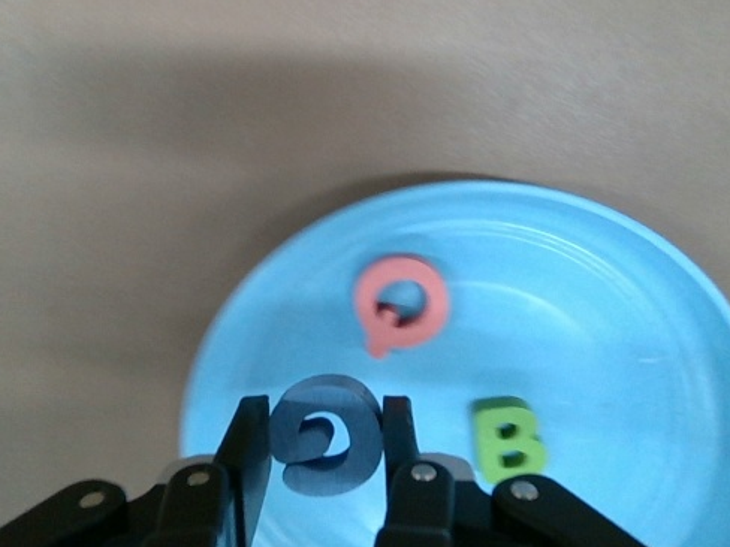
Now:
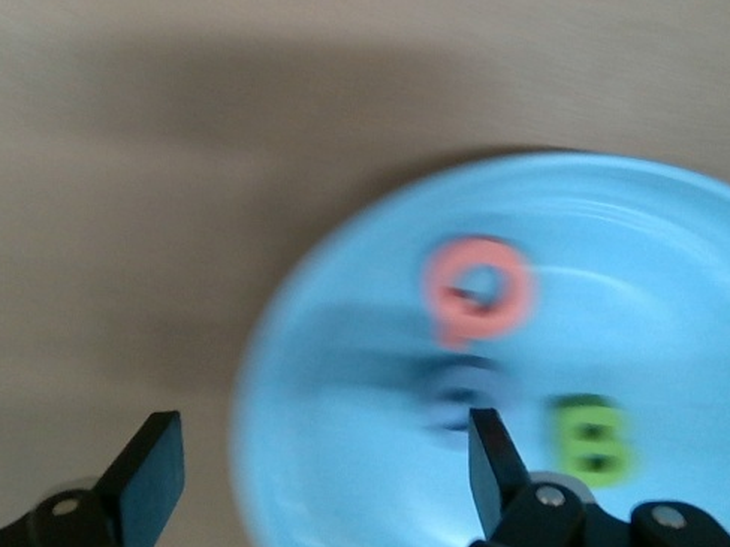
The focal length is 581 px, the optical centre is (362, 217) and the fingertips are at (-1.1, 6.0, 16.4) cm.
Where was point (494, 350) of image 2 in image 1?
[417, 358]
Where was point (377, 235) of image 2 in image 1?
[308, 254]
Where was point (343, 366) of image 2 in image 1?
[281, 373]
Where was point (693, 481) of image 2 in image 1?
[596, 474]
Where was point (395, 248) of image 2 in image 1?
[329, 265]
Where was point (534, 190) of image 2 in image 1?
[451, 213]
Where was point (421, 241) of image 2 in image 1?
[352, 258]
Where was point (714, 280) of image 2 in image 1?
[612, 293]
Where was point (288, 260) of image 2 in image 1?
[234, 276]
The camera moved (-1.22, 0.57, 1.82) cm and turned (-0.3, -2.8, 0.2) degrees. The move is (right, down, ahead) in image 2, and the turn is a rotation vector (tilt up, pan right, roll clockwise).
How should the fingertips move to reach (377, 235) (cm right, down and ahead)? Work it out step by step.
Same point in image 1: (308, 254)
Lens distortion: small
Corrected for the turn = (308, 254) rotated by (0.3, 2.8, -0.2) degrees = (337, 251)
Disparity in x = 337 - 377 = -40 px
Pixels from centre = 337 - 362 = -25 px
Depth = (focal length · move right - pixels from centre · move ahead) / disparity = (581 · (-1.22) - (-25) · 1.82) / (-40) = (-708.82 - (-45.5)) / (-40) = -663.32 / (-40) = 16.6 cm
Right of the camera = (x - centre x) · depth / focal length = (377 - 362) · 16.6 / 581 = 0.4 cm
Down from the camera = (y - centre y) · depth / focal length = (235 - 217) · 16.6 / 581 = 0.5 cm
From the fingertips = (right, down, depth) - fingertips = (0.4, 0.5, 16.6) - (-1.1, 6.0, 16.4) = (1.5, -5.5, 0.2) cm
Would closing now pinch that exact spot? no
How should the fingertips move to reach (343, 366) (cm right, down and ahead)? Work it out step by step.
Same point in image 1: (281, 373)
Lens distortion: small
Corrected for the turn = (281, 373) rotated by (0.3, 2.8, -0.2) degrees = (310, 369)
Disparity in x = 310 - 343 = -33 px
Pixels from centre = 310 - 362 = -52 px
Depth = (focal length · move right - pixels from centre · move ahead) / disparity = (581 · (-1.22) - (-52) · 1.82) / (-33) = (-708.82 - (-94.64)) / (-33) = -614.18 / (-33) = 18.6 cm
Right of the camera = (x - centre x) · depth / focal length = (343 - 362) · 18.6 / 581 = -0.6 cm
Down from the camera = (y - centre y) · depth / focal length = (366 - 217) · 18.6 / 581 = 4.8 cm
From the fingertips = (right, down, depth) - fingertips = (-0.6, 4.8, 18.6) - (-1.1, 6.0, 16.4) = (0.5, -1.2, 2.2) cm
Would closing now pinch that exact spot? no
